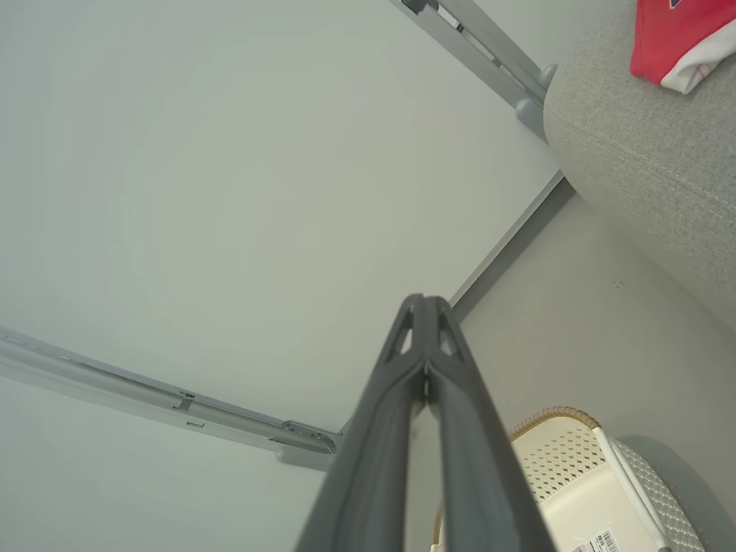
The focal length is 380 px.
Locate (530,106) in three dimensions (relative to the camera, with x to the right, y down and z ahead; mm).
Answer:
(290, -305, 639)

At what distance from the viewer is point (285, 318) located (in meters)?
0.884

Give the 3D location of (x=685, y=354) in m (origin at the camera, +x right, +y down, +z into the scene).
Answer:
(0.407, 0.102, 0.430)

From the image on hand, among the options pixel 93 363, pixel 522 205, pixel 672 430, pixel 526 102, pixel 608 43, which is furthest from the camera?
pixel 93 363

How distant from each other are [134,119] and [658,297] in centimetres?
87.9

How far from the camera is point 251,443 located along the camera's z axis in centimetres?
91.0

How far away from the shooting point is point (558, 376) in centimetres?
59.5

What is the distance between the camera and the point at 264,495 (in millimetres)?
838

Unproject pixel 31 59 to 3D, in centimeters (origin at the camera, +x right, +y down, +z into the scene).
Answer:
(-52.6, -33.9, 61.5)

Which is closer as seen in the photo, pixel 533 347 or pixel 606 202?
pixel 606 202

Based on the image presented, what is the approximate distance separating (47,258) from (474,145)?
0.865 metres

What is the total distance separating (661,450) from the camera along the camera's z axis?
1.349 feet

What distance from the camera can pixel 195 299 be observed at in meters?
0.855

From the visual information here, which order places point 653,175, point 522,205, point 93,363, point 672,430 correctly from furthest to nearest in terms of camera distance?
point 93,363
point 522,205
point 672,430
point 653,175

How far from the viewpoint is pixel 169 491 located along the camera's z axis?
755 mm

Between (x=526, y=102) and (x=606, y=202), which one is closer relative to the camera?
(x=606, y=202)

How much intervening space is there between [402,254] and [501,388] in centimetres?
33.6

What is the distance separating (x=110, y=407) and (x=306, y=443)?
17.51 inches

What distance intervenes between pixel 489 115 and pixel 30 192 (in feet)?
2.774

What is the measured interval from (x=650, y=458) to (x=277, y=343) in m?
0.756

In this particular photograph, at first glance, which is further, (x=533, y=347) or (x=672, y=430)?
(x=533, y=347)

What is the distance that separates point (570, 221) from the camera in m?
0.722

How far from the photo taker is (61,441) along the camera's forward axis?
72.8cm
